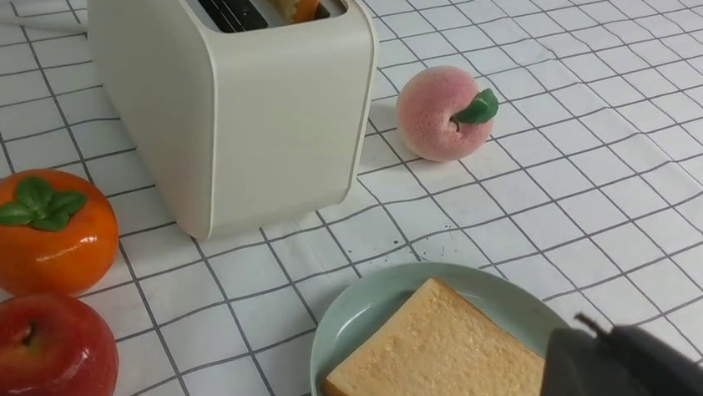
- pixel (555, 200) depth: 61.9 centimetres
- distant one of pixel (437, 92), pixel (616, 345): pixel (437, 92)
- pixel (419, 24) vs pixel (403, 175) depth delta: 17.8 centimetres
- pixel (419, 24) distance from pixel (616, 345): 70.6 centimetres
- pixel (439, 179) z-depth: 61.1 centimetres
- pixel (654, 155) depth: 68.7 centimetres
